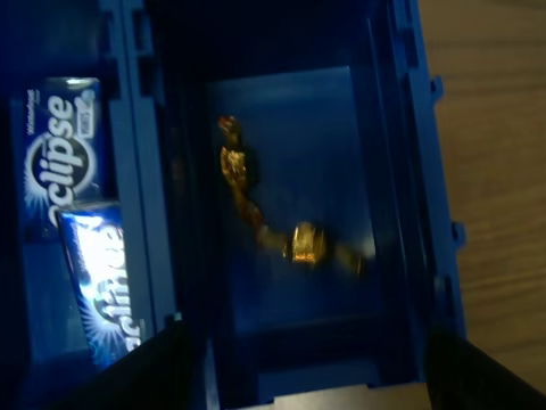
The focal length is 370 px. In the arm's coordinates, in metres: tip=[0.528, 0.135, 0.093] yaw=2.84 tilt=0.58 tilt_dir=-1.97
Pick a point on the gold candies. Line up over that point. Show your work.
Gold candies: at (307, 244)
Going straight down, the gripper lands at: (301, 281)
Error right in the picture ≈ 0.002 m
Error up in the picture ≈ 0.020 m
Picture right, in the arm's axes = (cos(yaw), sin(yaw)) = (cos(2.84), sin(2.84)) = (-0.955, 0.297)
Picture up, in the arm's axes = (-sin(yaw), cos(yaw)) = (-0.297, -0.955)
Move = error right · picture right + error up · picture up = 0.002 · (-0.955, 0.297) + 0.020 · (-0.297, -0.955) = (-0.008, -0.019) m
New position = tip + move = (0.528, 0.135) + (-0.008, -0.019) = (0.520, 0.116) m
Distance to move = √((-0.008)² + (-0.019)²) = 0.021 m
Already lined up (within 0.02 m)? 0.021 ≥ 0.02, so no
